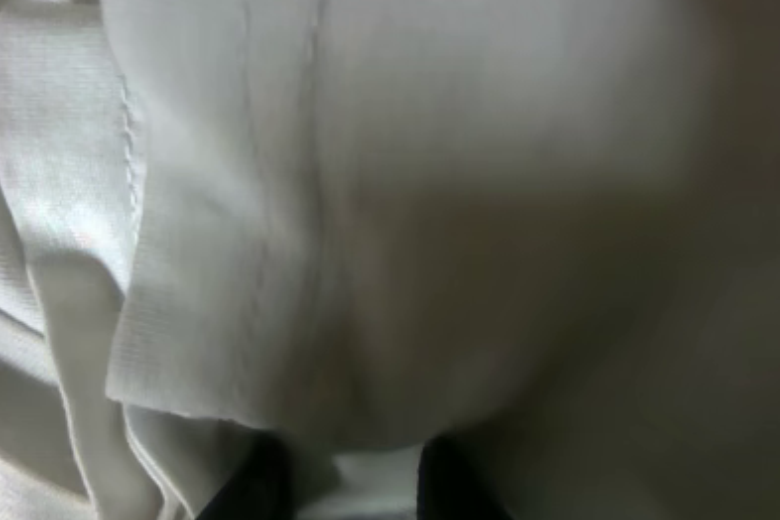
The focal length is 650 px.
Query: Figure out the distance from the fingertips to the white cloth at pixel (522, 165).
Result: 0.052 metres.
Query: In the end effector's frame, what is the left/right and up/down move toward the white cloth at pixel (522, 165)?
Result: Right: 0.022 metres and up: 0.047 metres.
